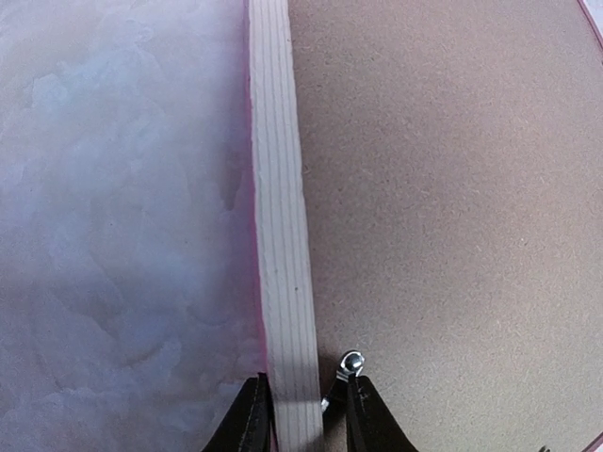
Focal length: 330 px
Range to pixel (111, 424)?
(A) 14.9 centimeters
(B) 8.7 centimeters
B
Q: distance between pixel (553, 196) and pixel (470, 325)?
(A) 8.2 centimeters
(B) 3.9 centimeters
A
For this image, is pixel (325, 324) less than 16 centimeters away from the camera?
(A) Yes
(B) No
A
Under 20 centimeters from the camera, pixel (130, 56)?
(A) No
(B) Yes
B
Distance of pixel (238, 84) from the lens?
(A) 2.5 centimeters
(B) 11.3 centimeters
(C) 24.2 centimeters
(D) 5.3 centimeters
B
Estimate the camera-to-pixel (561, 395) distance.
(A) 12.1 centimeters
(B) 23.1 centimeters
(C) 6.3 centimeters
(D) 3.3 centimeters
A
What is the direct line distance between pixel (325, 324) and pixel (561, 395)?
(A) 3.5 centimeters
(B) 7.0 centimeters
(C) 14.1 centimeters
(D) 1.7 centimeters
C
